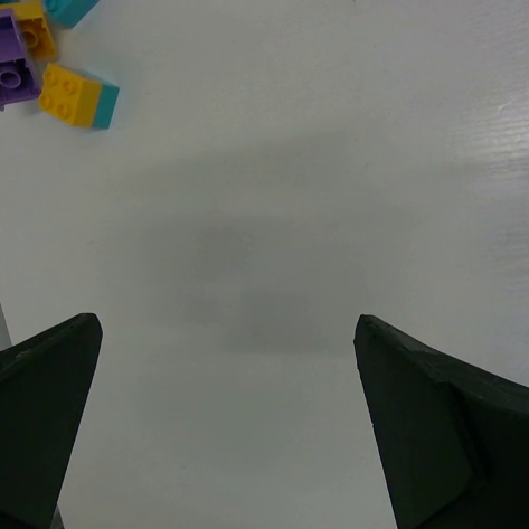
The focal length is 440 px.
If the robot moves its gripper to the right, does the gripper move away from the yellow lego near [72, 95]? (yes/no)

yes

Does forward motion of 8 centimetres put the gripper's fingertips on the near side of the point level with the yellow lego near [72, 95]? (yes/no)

yes

